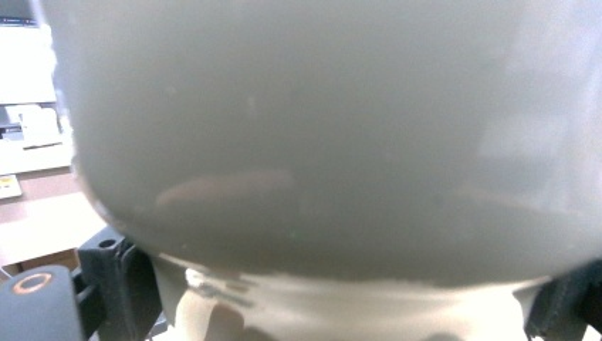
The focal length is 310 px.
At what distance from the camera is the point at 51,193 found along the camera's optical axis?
120.6 cm

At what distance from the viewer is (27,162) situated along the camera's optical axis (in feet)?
3.709

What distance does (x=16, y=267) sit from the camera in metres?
1.356

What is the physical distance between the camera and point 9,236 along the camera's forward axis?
3.855ft

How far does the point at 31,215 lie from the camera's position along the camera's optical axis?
1191mm

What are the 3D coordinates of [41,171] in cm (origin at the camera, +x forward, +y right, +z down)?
(117.1, -99.3, 0.1)

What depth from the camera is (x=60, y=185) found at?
3.980 ft

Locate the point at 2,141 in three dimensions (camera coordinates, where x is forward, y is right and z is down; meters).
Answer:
(1.318, -1.286, -0.127)

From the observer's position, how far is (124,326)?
0.073 m

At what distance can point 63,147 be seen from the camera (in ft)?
4.134

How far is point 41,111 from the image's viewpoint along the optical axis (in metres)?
1.366
